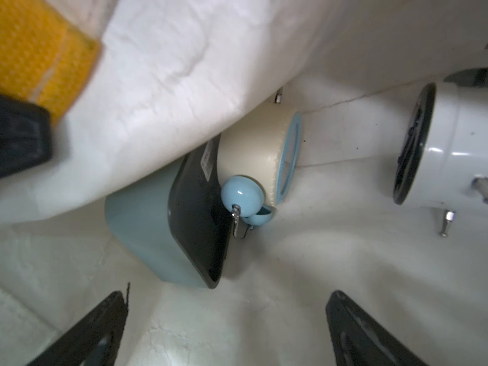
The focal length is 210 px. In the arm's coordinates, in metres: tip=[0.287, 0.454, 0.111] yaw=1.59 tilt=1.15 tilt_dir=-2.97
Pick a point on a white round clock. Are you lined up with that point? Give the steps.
White round clock: at (467, 146)
Going straight down, the gripper lands at: (260, 326)
Offset right in the picture ≈ 0.130 m
Offset up in the picture ≈ 0.068 m
Picture right, in the arm's axes = (cos(yaw), sin(yaw)) = (cos(1.59), sin(1.59)) = (-0.019, 1.000)
Picture up, in the arm's axes = (-sin(yaw), cos(yaw)) = (-1.000, -0.019)
Move = offset right * picture right + offset up * picture up = 0.130 * (-0.019, 1.000) + 0.068 * (-1.000, -0.019) = (-0.070, 0.129) m
Target = tip + move = (0.287, 0.454) + (-0.070, 0.129) = (0.217, 0.583) m
Length of the move = sqrt((-0.070)^2 + 0.129^2) = 0.147 m
Lined up (within 0.02 m)? 0.147 >= 0.02, so no
